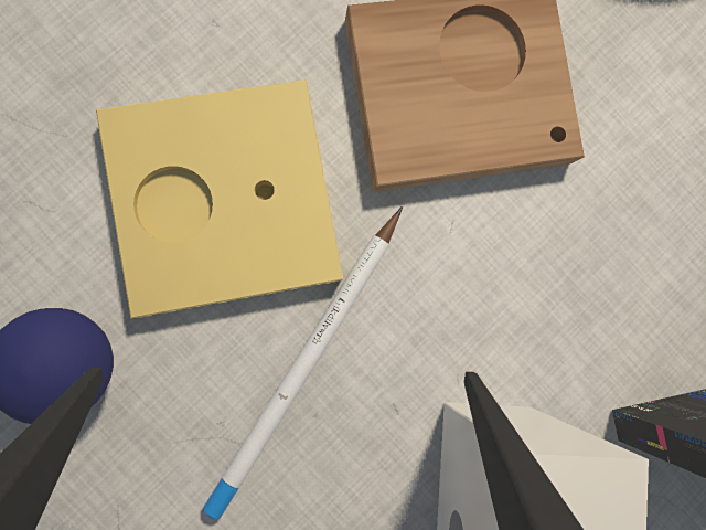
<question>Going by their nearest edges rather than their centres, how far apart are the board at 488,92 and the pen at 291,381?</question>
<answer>0.8 cm</answer>
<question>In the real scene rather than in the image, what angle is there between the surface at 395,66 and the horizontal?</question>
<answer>0°</answer>
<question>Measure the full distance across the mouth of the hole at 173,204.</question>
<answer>2.9 cm</answer>
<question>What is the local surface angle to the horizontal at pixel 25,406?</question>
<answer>35°</answer>
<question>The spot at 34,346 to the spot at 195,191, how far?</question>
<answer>7.8 cm</answer>
